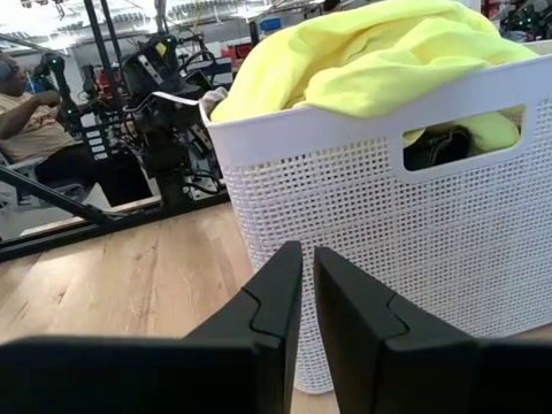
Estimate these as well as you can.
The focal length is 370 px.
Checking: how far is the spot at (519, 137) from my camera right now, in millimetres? 227 millimetres.
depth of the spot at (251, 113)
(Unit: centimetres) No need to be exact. It's roughly 25 centimetres from the lens.
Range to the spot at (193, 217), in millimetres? Maybe 707 millimetres.
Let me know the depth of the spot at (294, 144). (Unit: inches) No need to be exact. Roughly 8 inches from the viewpoint.
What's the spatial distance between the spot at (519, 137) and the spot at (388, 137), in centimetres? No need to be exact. Roughly 9 centimetres.
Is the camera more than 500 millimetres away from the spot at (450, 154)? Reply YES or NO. NO
